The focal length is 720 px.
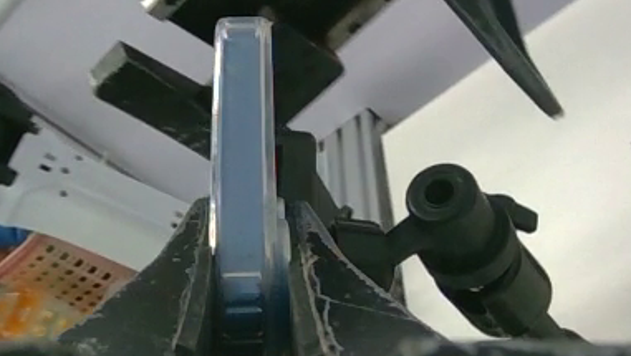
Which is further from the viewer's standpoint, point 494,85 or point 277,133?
point 494,85

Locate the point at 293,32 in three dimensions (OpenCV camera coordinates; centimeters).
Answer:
(-0.9, -5.8, 28.3)

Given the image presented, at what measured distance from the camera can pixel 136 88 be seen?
255 millimetres

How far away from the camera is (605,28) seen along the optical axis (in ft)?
2.124

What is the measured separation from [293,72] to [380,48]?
52.4 cm

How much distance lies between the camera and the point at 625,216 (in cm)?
53.0

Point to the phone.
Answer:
(244, 146)

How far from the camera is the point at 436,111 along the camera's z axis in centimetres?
76.0

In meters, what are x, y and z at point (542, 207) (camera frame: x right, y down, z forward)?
(0.179, 0.023, 0.587)

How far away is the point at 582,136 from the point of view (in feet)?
1.972

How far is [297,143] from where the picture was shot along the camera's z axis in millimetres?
313

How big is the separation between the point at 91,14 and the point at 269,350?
0.722 metres

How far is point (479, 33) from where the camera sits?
24.5 cm

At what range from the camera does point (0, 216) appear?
49.3 centimetres

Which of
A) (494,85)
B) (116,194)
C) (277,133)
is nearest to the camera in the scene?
(277,133)

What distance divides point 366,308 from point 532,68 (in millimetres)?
180

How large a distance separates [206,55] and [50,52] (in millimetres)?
180
